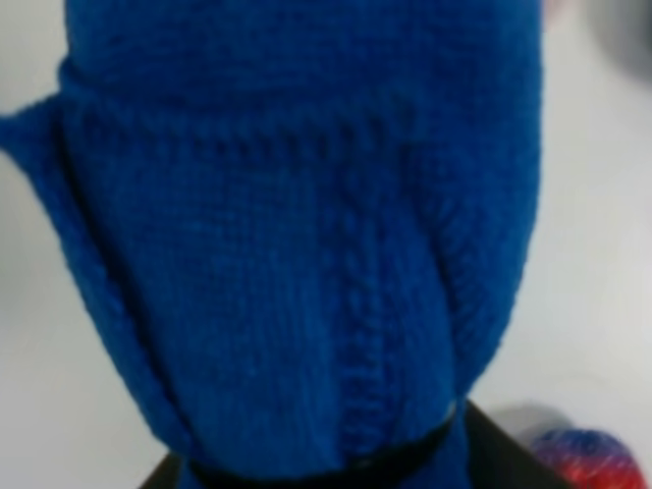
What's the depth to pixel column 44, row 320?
That's 36.5 centimetres.
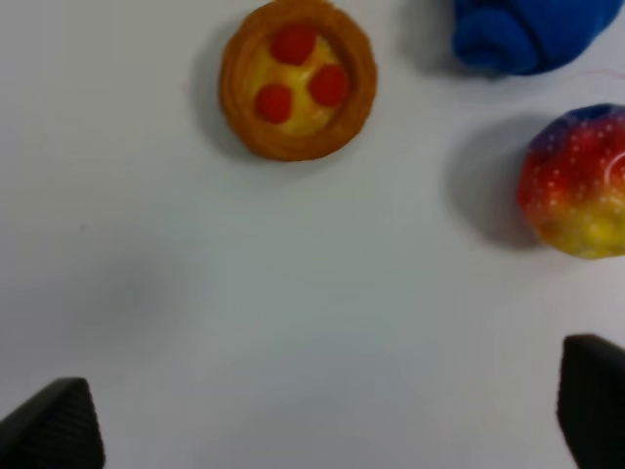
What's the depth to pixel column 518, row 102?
That's 30.7 centimetres.
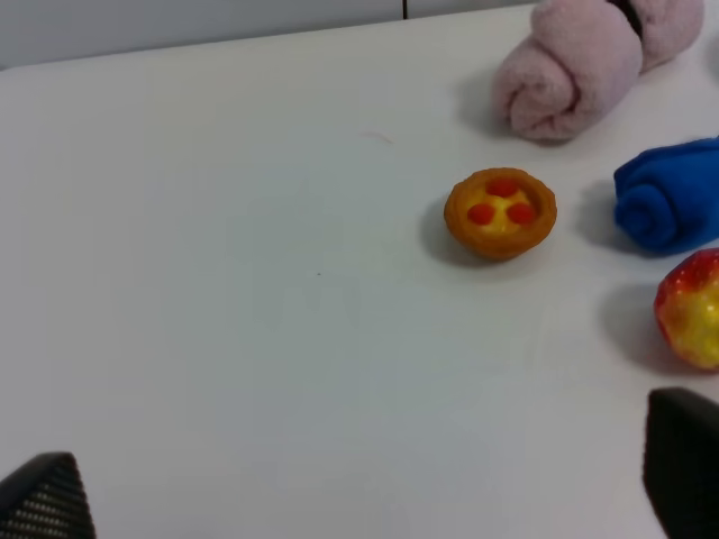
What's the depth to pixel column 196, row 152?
That's 56.9 centimetres.
